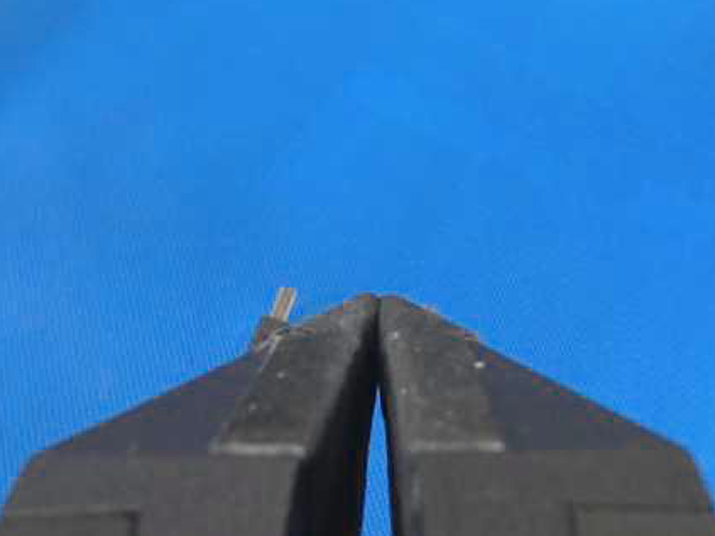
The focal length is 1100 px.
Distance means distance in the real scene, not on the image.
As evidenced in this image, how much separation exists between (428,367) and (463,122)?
229 millimetres

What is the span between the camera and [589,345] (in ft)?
0.95

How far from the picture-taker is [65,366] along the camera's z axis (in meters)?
0.26

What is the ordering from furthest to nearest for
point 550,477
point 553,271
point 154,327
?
point 553,271 → point 154,327 → point 550,477

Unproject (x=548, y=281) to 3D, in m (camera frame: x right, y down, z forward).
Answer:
(0.052, 0.004, 0.300)

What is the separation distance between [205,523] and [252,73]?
0.26 metres

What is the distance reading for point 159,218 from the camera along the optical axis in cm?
28.8

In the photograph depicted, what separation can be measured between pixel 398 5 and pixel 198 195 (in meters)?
0.10

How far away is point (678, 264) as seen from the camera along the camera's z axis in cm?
31.3

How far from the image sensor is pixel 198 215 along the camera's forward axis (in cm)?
29.1

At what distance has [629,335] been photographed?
29.4cm

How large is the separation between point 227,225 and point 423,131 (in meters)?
0.07

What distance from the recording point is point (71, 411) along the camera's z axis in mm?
249

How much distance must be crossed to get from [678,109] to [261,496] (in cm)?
30.5

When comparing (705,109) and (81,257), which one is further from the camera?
(705,109)

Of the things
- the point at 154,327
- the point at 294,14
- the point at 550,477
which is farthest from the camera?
the point at 294,14

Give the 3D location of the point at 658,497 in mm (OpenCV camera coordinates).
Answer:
(21, 16, 75)

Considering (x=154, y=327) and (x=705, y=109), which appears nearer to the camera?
(x=154, y=327)

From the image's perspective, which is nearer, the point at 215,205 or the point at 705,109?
the point at 215,205

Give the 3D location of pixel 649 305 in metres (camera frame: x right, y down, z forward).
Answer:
(0.081, 0.010, 0.302)

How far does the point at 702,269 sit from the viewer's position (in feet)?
1.03

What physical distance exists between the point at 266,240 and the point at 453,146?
0.07 meters

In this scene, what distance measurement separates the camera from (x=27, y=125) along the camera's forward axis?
298 mm
